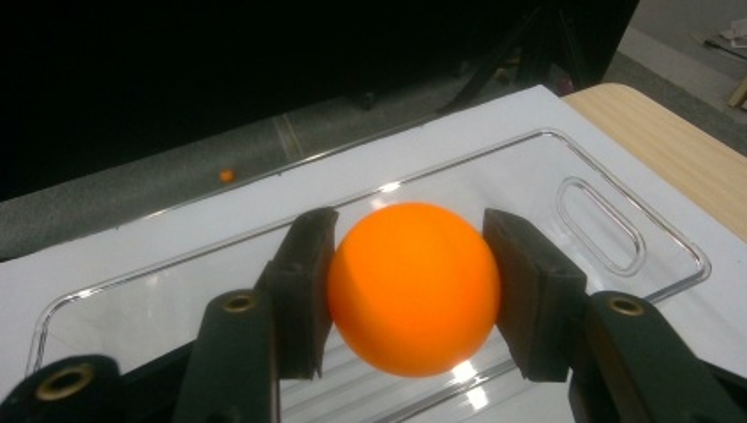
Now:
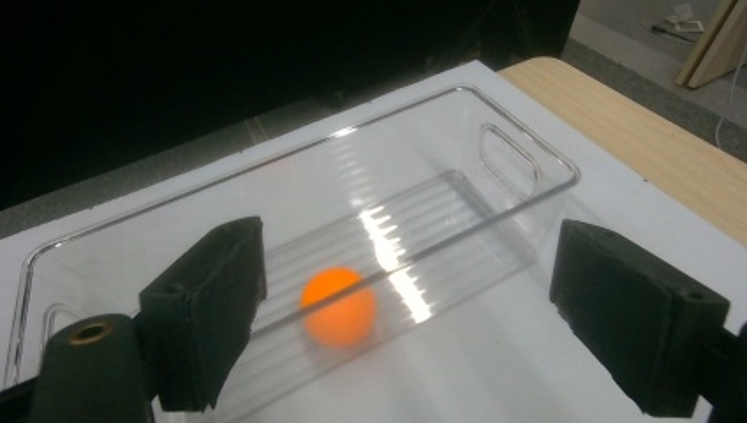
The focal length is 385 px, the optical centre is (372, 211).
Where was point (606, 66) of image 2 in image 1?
[652, 81]
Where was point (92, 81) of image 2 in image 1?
[125, 70]
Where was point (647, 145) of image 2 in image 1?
[743, 199]
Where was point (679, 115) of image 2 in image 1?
[730, 139]
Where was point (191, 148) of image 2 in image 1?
[217, 141]
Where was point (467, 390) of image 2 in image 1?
out of view
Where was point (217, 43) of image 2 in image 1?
[251, 37]
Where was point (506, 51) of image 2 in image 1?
[547, 61]
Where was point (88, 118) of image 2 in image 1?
[119, 107]
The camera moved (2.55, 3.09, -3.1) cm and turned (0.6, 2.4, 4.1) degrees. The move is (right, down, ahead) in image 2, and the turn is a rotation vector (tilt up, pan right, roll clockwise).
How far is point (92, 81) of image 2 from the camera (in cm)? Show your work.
Same point in image 1: (125, 70)
Lens distortion: small
With the camera's turn undone = (125, 70) rotated by (-0.6, -2.4, -4.1) degrees = (93, 90)
Disparity in y = 90 − 81 = 9 px, too small to triangulate
Estimated depth ≈ 99.3 cm
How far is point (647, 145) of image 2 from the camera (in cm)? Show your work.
Same point in image 1: (743, 199)
Lens distortion: small
With the camera's turn undone = (743, 199) rotated by (-0.6, -2.4, -4.1) degrees = (711, 178)
Disparity in x = 711 − 647 = 64 px
Pixels from centre = 711 − 372 = 339 px
Depth = (focal length × move right − pixels from centre × move ahead) / disparity = (385 × 2.55 − 339 × (-3.1)) / 64 = (981.75 − (-1050.9)) / 64 = 2032.65 / 64 = 31.8 cm
